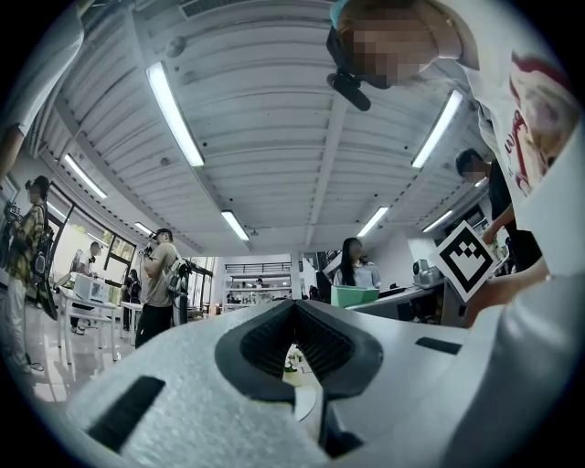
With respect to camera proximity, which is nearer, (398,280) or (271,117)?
(271,117)

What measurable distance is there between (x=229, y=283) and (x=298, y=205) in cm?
322.5

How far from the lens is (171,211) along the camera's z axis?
8.683 ft

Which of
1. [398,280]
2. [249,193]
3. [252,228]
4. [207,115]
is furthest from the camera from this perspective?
[398,280]

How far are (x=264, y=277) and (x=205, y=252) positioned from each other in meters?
2.545

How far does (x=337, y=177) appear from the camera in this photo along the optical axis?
2313 millimetres

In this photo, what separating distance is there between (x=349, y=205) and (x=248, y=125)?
2.562 metres

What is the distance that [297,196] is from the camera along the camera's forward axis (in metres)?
2.683

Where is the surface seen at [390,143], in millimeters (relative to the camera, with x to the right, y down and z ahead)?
(1538, -1428, 1665)

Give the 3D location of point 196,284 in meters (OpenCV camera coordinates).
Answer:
(-4.267, 2.279, 5.227)

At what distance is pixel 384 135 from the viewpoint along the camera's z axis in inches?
61.92

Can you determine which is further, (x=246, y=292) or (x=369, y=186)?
(x=246, y=292)

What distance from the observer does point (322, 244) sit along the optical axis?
15.641 feet

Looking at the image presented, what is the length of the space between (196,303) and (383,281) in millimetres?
7901

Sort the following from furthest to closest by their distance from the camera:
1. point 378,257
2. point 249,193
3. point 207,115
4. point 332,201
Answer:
1. point 378,257
2. point 332,201
3. point 249,193
4. point 207,115

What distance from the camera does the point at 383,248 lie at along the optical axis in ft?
15.434

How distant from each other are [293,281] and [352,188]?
2970mm

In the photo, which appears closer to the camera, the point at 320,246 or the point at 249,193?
the point at 249,193

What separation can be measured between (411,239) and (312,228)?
3.469 m

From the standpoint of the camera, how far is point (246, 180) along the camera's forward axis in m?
2.216

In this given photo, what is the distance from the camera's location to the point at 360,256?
1.418 m

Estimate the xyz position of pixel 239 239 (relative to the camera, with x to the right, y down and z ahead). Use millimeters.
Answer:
(-1697, 197, 4189)

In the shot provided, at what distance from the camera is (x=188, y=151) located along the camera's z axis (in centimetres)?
122.5
